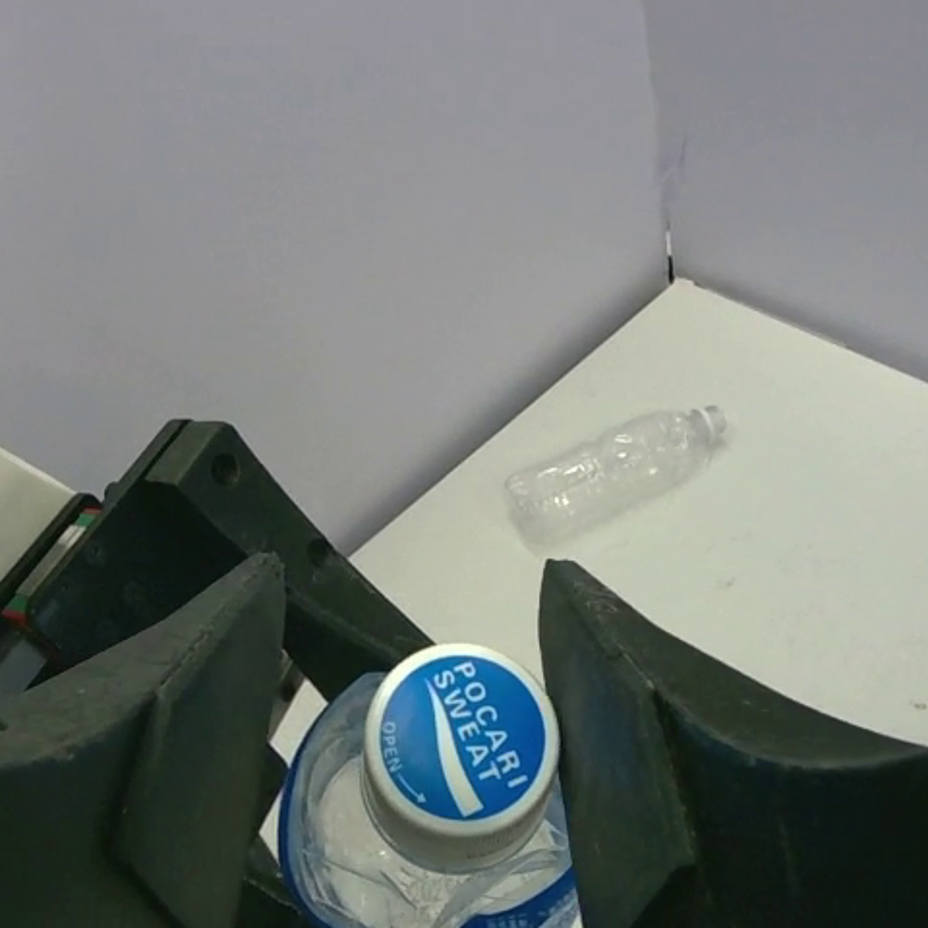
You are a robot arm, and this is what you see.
**If this image were displayed mirrored, would the bottle at (x=644, y=455) show up on the right or left half?**
left

**Which side of the photo is the bottle at (x=644, y=455) not on, left or right?**
left

